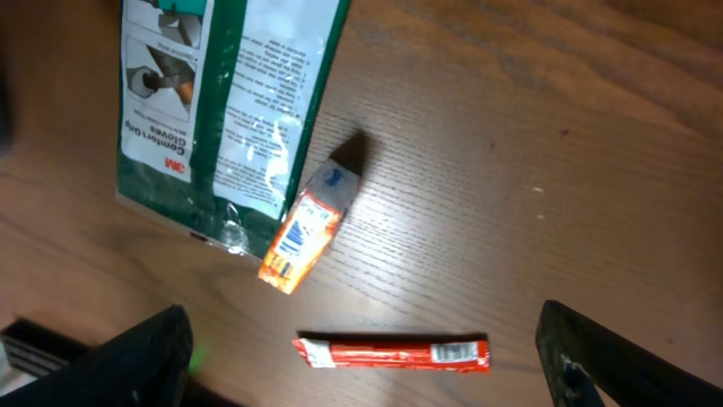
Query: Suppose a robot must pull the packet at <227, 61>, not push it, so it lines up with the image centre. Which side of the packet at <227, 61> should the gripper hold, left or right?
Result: right
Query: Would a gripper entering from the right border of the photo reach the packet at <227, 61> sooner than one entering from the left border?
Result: no
